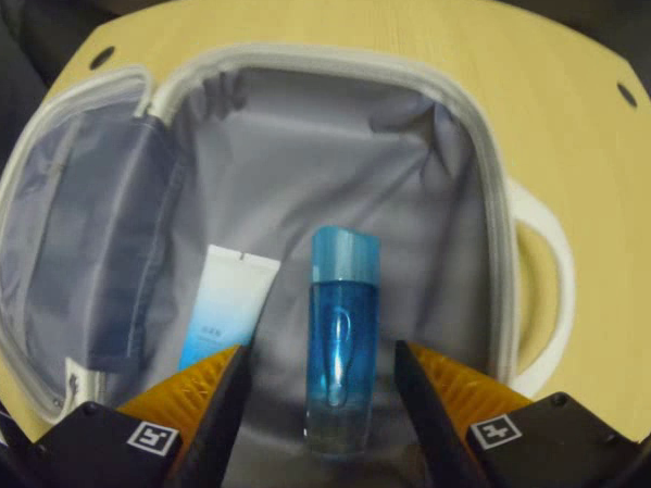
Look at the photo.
Compute the depth of the light wooden table located at (x=603, y=160) in camera coordinates.
(A) 19.6 centimetres
(B) 43.6 centimetres
(C) 29.2 centimetres
-> C
Depth of the point at (x=545, y=425) from the viewer?
(A) 7.0 centimetres
(B) 4.5 centimetres
-> A
Is the point at (x=421, y=386) at less than 22 centimetres from the camera?
(A) Yes
(B) No
-> A
Can you measure the light wooden table located at (x=603, y=160) to the point at (x=69, y=26)?
(A) 75.2 centimetres
(B) 160.9 centimetres
-> A
